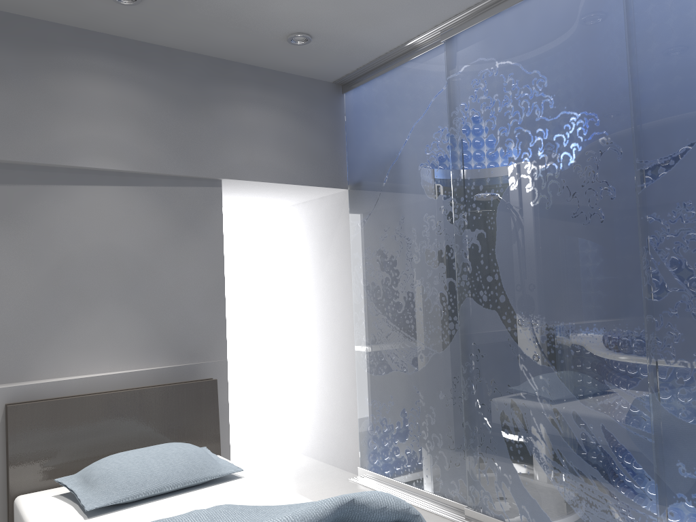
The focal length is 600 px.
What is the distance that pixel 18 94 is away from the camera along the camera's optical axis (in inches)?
119

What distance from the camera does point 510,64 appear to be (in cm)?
304

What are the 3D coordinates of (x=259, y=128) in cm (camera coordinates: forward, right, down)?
(385, -56, -85)

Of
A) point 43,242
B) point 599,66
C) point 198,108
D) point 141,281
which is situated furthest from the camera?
point 198,108

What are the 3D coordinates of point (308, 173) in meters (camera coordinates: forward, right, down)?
(4.06, -0.26, -0.59)

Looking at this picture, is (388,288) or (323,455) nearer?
(388,288)

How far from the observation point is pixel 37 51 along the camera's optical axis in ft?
10.1

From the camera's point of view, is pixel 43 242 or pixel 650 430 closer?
pixel 650 430

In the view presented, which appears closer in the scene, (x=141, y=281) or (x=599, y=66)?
(x=599, y=66)

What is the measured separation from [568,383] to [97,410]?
2279 millimetres

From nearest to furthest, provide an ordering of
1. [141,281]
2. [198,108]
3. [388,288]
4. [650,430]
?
1. [650,430]
2. [141,281]
3. [198,108]
4. [388,288]

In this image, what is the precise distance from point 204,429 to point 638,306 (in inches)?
89.1

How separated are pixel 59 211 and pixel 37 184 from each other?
17cm

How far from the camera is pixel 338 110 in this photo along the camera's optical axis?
13.9ft

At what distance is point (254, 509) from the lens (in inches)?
91.1

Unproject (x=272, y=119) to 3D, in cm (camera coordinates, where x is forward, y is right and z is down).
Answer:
(391, -49, -92)

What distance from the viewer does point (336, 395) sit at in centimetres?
440

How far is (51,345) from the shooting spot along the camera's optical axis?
10.2 ft

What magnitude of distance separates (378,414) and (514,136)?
6.51 ft

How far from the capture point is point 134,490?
2533 millimetres

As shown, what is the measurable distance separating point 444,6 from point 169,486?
2.70m

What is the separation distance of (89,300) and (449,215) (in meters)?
2.02

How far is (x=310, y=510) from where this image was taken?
1931mm
